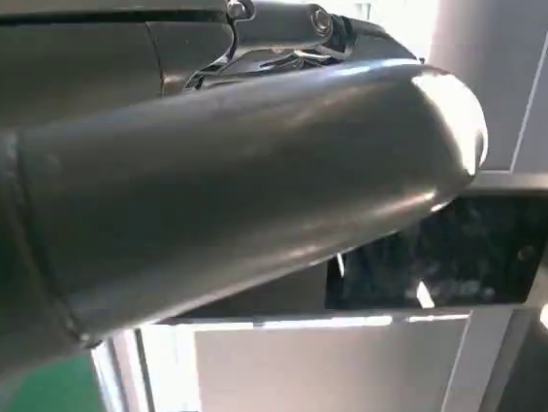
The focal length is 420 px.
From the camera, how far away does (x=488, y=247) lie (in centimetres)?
39.4

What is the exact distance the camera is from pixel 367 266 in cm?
39.3

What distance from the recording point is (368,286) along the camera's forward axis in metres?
0.40

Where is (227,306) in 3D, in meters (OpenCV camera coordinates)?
(-0.044, 0.095, 0.394)

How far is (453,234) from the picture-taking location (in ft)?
1.27

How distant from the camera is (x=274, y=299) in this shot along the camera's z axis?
397 millimetres

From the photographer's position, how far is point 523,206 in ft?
1.24

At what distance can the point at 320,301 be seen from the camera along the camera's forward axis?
0.40 meters

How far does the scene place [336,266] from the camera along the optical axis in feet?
1.28

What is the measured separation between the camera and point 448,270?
0.40m

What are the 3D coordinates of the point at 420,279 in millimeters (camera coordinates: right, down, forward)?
(146, 73, 404)

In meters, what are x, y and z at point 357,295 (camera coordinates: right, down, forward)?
(0.083, 0.089, 0.405)
